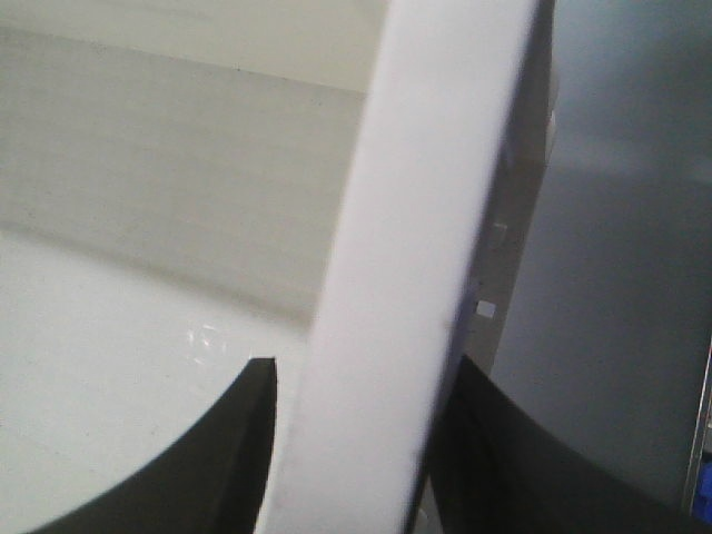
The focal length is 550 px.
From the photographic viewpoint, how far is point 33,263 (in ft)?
1.119

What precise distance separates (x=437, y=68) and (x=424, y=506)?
90mm

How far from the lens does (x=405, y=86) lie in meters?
0.071

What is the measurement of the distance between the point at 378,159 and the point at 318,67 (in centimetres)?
22.2

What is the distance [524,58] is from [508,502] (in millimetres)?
65

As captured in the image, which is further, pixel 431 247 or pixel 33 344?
pixel 33 344

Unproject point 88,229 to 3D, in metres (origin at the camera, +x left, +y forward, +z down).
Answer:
(0.159, 0.330, -0.012)

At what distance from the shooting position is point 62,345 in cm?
32.3

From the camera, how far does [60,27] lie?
1.103 feet

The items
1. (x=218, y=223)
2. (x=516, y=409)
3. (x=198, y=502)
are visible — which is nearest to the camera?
(x=198, y=502)

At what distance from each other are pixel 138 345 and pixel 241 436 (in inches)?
10.06

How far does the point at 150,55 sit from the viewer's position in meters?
0.326

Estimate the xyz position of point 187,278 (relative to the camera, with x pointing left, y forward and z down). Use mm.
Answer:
(93, 308, 16)

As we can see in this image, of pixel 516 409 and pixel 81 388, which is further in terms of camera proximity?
pixel 81 388

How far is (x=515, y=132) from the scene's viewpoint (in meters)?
0.072

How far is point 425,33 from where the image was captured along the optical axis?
6.9cm

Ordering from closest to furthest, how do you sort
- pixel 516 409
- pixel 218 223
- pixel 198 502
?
1. pixel 198 502
2. pixel 516 409
3. pixel 218 223

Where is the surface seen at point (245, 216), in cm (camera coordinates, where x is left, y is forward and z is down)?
(6.0, 30.0, -1.8)

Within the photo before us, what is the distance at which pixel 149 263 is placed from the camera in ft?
1.034

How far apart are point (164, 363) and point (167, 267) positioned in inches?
2.13

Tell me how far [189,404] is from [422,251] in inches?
10.13

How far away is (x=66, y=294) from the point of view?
1.092 ft

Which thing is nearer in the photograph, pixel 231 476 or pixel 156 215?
pixel 231 476
